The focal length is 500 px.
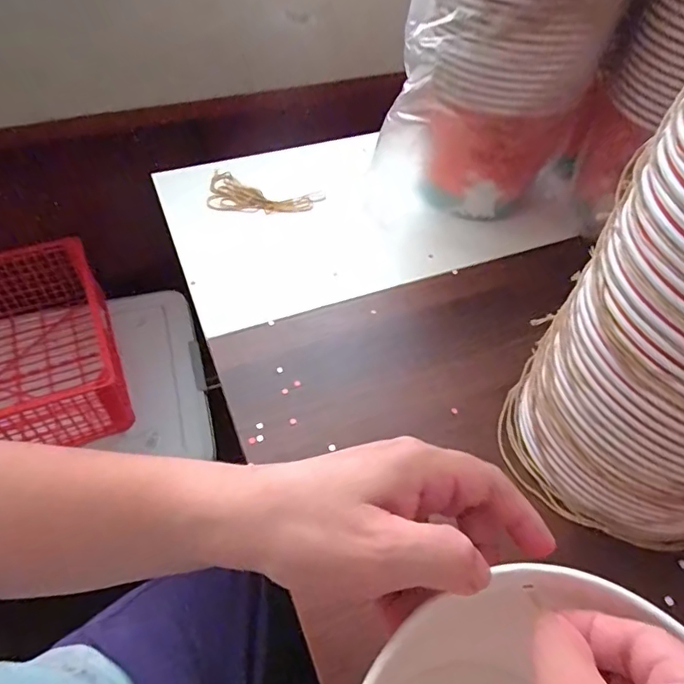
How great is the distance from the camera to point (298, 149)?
2.190 ft

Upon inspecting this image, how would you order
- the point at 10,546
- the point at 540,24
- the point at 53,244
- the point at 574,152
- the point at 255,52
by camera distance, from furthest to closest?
the point at 255,52
the point at 53,244
the point at 574,152
the point at 540,24
the point at 10,546

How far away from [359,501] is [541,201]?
52.8 centimetres

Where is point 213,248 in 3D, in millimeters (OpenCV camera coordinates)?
(-150, -109, 586)

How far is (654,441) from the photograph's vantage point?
0.951 ft

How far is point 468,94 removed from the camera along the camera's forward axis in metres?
0.46

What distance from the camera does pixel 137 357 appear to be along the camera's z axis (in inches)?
41.41

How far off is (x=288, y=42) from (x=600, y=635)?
1.07m

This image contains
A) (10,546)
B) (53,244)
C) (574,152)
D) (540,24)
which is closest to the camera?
(10,546)

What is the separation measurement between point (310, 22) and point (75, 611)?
99.9 cm

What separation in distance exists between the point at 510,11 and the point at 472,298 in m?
0.24

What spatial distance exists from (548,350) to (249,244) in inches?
14.29

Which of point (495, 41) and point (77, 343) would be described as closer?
point (495, 41)

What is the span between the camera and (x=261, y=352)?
436 millimetres

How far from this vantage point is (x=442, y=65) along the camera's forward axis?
0.45m

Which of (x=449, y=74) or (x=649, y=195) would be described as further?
(x=449, y=74)

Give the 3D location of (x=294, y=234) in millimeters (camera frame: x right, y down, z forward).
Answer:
(-56, -126, 589)

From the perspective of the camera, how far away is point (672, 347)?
251 mm

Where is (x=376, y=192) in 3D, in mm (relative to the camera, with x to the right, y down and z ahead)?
(39, -170, 567)

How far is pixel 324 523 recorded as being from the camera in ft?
0.61

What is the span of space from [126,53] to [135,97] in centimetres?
14.7

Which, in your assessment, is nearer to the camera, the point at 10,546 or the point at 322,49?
the point at 10,546

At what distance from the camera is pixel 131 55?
87.1 centimetres
